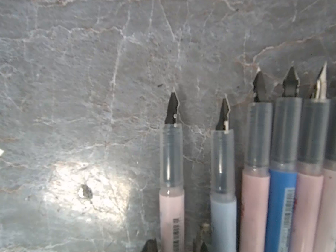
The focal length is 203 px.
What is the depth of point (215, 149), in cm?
9.2
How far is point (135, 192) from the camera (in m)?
0.102
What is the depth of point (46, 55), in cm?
9.7
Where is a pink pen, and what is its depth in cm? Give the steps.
Position in the image: (170, 206)
Edge pixels: (159, 207), (184, 207)
Size in the image = 184 − 159 = 25 px
Physical size ≈ 1.2 cm
Depth = focal length × physical size ÷ size in the image = 203 × 1.2 ÷ 25 = 9.7 cm
